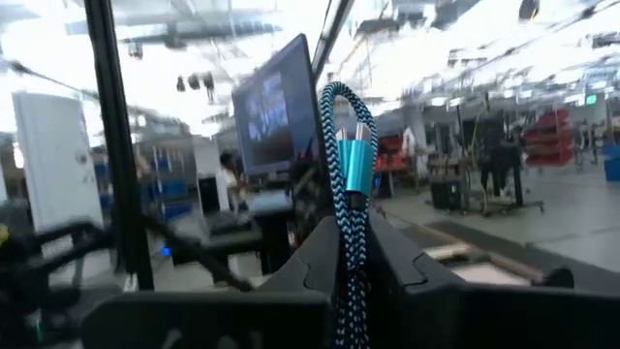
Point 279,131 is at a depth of 4.0 ft.
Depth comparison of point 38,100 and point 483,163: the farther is point 483,163.
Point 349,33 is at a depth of 15.3 ft.
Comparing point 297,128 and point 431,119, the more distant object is point 431,119.
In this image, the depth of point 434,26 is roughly 15.0 ft.
